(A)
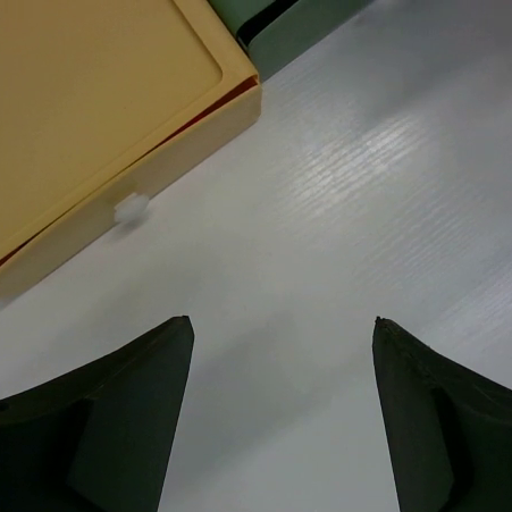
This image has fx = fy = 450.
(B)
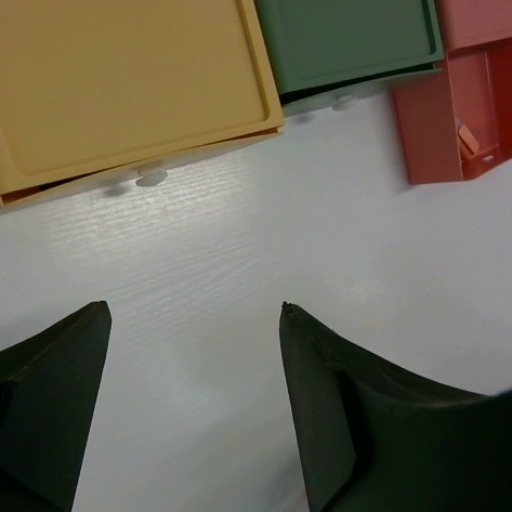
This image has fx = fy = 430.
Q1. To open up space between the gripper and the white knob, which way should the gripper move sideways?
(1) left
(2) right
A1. (1)

